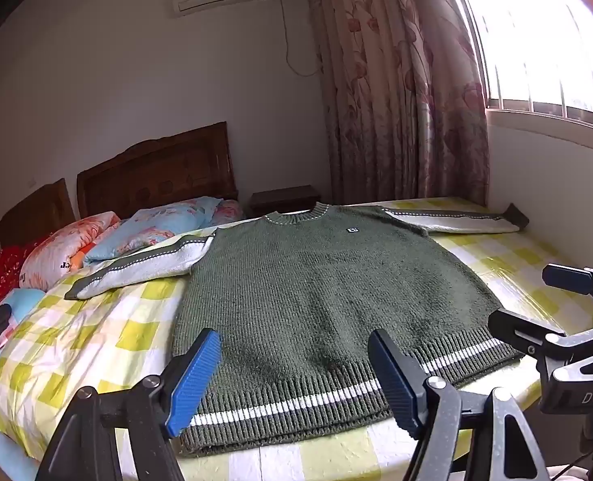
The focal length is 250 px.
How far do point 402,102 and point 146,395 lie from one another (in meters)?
0.904

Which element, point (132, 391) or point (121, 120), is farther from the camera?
point (121, 120)

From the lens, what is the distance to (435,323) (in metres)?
0.218

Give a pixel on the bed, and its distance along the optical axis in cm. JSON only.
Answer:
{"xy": [95, 337], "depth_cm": 24.1}

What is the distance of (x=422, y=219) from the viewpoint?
0.488 metres

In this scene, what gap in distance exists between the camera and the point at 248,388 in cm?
18.7

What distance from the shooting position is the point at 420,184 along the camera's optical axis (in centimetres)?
69.4

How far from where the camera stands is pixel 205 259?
0.401 meters

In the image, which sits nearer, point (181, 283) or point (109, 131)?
point (181, 283)

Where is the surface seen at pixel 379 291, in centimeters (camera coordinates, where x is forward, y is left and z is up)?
(28.9, -10.2, -6.1)

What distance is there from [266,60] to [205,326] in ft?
6.371

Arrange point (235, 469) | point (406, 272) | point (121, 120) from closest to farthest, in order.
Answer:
point (235, 469)
point (406, 272)
point (121, 120)

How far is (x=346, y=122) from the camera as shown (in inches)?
52.66

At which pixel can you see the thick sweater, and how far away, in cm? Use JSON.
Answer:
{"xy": [319, 288], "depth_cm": 30.9}

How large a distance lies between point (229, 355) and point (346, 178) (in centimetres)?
144.1

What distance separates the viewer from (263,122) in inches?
67.43

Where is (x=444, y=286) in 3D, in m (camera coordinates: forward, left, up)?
(0.272, -0.187, -0.054)

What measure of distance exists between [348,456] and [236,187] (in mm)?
1907

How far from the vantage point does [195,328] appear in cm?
25.9
